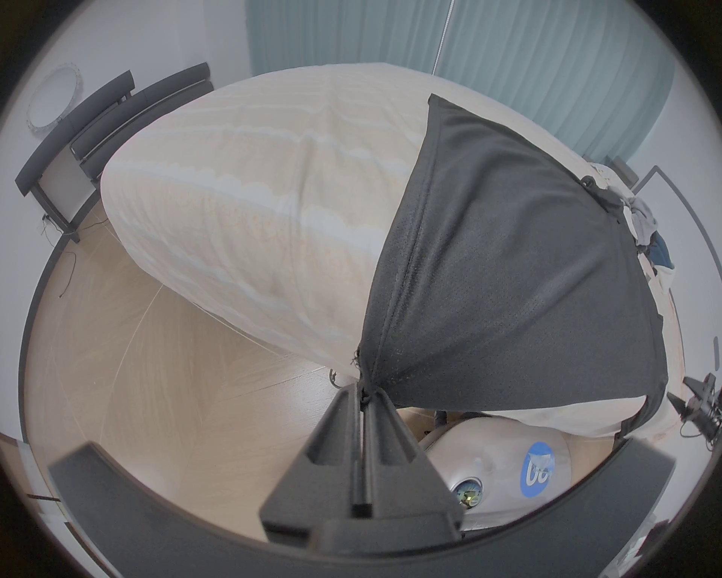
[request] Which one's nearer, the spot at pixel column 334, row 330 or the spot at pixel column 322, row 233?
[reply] the spot at pixel column 322, row 233
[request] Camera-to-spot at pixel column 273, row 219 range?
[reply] 10.7 cm
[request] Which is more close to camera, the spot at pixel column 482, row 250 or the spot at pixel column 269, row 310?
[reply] the spot at pixel column 482, row 250
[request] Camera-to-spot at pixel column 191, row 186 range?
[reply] 11.2 cm
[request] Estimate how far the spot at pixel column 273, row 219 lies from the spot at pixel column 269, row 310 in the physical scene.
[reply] 7.7 cm
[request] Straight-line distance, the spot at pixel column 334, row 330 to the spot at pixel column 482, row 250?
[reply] 11.0 cm
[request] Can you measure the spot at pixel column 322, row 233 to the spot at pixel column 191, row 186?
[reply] 12.2 cm
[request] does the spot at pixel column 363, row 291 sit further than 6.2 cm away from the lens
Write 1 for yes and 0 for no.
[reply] 1
